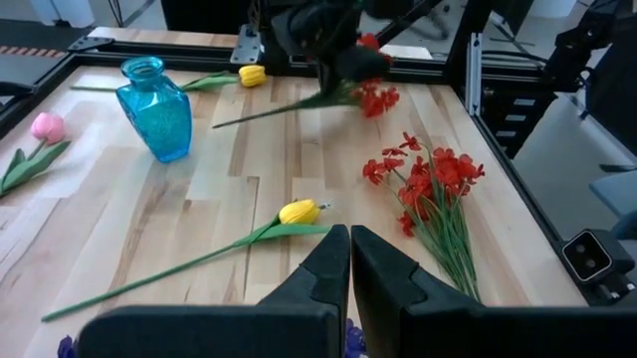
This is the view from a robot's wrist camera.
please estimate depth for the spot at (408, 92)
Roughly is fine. 63 centimeters
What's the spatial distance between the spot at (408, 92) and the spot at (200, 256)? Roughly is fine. 49 centimeters
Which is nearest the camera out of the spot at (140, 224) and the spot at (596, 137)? The spot at (140, 224)
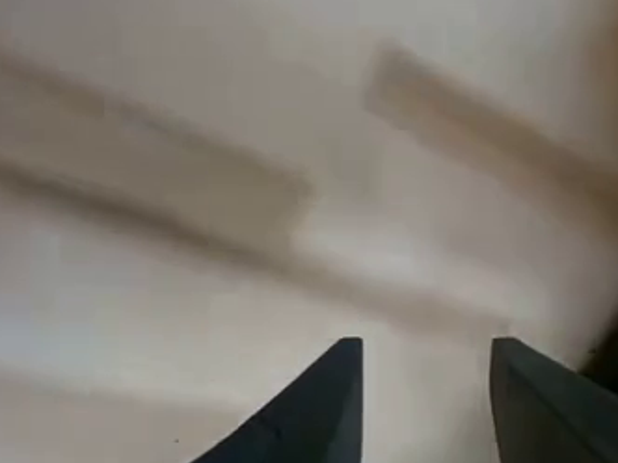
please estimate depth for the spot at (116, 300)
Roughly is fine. 13 centimeters
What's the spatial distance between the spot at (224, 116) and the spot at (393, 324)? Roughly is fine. 6 centimeters
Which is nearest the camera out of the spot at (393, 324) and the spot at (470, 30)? The spot at (470, 30)
